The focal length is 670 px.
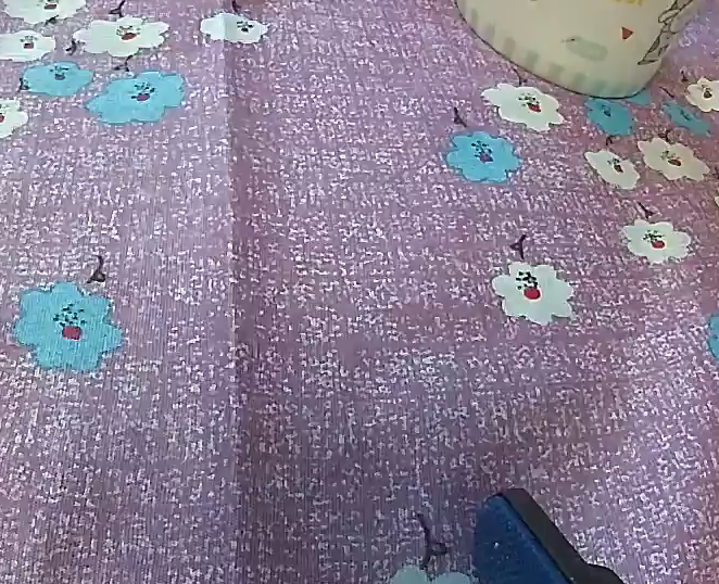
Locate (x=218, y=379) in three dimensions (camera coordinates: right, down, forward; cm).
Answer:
(-2.7, 1.7, 12.5)

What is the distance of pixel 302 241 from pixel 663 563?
0.107 meters

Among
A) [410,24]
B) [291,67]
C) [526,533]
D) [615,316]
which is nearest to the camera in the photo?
[526,533]

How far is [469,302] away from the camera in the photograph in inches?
5.91

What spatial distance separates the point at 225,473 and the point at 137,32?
140 millimetres

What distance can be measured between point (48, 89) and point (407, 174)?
0.330ft

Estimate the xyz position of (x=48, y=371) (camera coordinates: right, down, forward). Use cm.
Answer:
(-5.9, 1.6, 11.7)

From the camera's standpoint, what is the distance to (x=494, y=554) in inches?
4.20

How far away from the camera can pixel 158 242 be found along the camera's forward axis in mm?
141

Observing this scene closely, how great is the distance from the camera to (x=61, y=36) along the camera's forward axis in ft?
0.587

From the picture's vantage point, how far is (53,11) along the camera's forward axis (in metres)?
0.187

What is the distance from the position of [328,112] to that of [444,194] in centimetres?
4.0

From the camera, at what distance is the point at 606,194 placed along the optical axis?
18.6 centimetres

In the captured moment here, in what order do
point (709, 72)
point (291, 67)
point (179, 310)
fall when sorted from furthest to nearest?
1. point (709, 72)
2. point (291, 67)
3. point (179, 310)

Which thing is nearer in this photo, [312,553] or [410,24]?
[312,553]

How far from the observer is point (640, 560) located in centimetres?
12.0

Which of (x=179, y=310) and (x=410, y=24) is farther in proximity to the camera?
(x=410, y=24)

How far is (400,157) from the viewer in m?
0.174

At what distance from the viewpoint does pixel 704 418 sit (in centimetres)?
14.5

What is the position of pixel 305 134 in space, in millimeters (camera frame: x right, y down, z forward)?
(-13, -41, 171)

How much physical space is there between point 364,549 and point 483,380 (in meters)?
0.045

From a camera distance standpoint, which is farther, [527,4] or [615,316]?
[527,4]

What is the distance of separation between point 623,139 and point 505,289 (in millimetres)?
89
